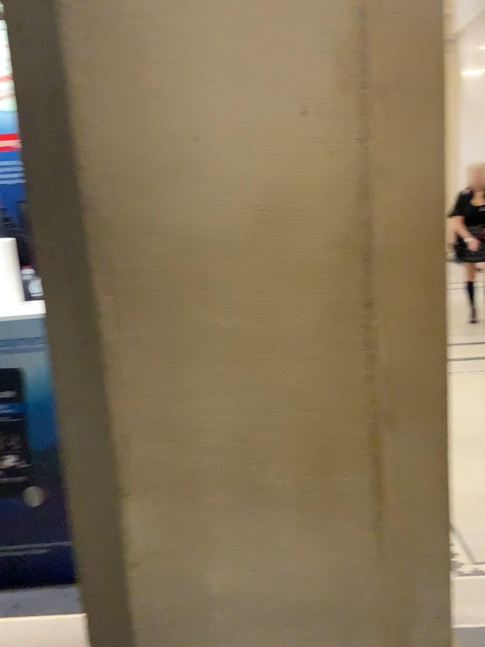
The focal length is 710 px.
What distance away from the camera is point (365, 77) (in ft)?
4.83

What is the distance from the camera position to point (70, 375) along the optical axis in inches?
64.6

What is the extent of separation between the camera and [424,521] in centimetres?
165

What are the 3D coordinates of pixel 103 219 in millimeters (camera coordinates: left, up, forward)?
(259, 193, 1336)

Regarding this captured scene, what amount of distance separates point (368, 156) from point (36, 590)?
2.22 m

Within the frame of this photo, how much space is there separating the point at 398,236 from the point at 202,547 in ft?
2.56

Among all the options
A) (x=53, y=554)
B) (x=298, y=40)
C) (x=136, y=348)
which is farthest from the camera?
(x=53, y=554)

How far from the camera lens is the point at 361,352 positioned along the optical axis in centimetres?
137

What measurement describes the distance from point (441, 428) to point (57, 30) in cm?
119

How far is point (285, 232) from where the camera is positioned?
1.33 m

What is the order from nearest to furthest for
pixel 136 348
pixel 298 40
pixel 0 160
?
pixel 298 40 → pixel 136 348 → pixel 0 160

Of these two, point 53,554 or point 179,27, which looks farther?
point 53,554

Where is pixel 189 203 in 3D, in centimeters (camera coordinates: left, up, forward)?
(10, 22, 133)

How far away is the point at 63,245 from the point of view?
1.58m

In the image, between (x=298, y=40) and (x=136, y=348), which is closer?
(x=298, y=40)

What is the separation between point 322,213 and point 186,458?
551 mm

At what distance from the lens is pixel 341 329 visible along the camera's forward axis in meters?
1.36

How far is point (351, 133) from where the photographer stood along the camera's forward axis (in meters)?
1.30

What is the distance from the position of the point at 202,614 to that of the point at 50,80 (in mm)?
1166

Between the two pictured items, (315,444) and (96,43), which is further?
(315,444)

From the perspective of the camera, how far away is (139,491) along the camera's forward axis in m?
1.43

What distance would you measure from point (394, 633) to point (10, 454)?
1705 mm

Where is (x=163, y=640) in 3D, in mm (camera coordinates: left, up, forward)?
(170, -676, 1489)
